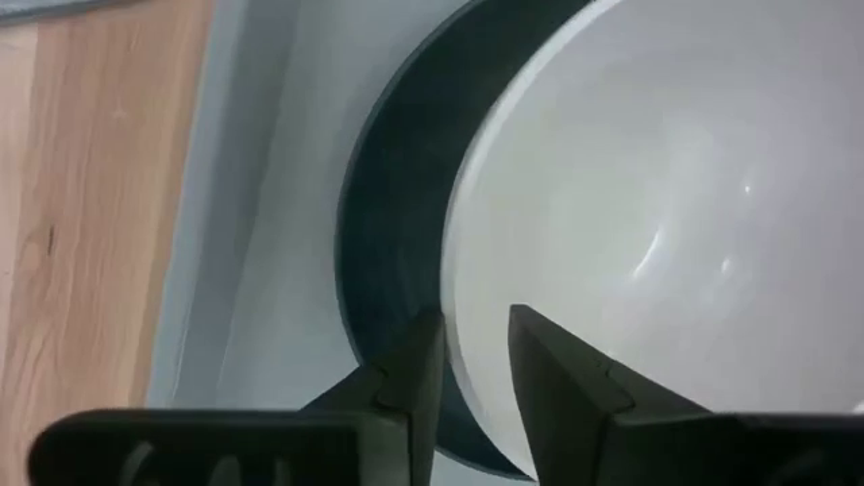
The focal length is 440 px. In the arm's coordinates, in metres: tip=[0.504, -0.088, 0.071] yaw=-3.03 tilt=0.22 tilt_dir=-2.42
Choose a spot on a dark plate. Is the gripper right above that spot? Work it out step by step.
Dark plate: pixel (373, 261)
Going straight down, the gripper lands at: (470, 311)
Gap right in the picture ≈ -0.023 m
Gap up in the picture ≈ 0.001 m
Picture right, in the arm's axes = (cos(yaw), sin(yaw)) = (cos(-3.03), sin(-3.03)) = (-0.994, -0.111)
Picture up, in the arm's axes = (-sin(yaw), cos(yaw)) = (0.111, -0.994)
Move = gap right · picture right + gap up · picture up = -0.023 · (-0.994, -0.111) + 0.001 · (0.111, -0.994) = (0.023, 0.002) m
New position = tip + move = (0.504, -0.088) + (0.023, 0.002) = (0.527, -0.086) m
Distance to move = √(0.023² + 0.002²) = 0.023 m
Lined up (within 0.02 m)? 0.023 ≥ 0.02, so no
